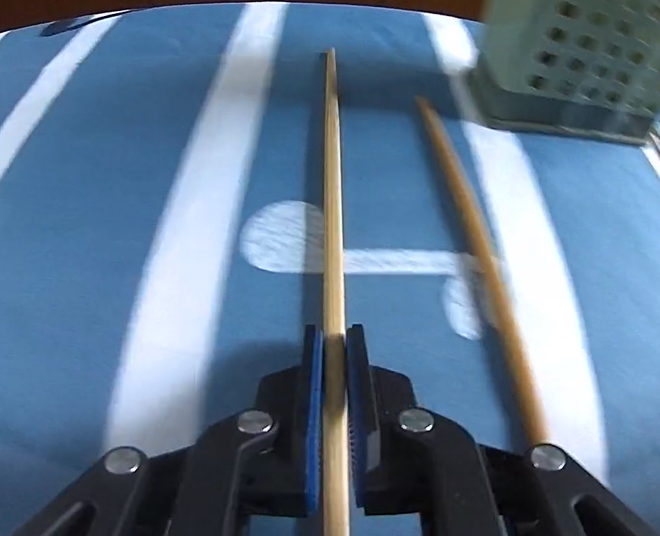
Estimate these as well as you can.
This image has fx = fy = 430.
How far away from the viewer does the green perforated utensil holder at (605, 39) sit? 15.0cm.
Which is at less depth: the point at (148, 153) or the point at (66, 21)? The point at (148, 153).
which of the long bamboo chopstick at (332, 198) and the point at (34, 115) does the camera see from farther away The point at (34, 115).
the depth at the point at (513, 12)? 16.0cm.
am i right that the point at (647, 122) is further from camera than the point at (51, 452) Yes.
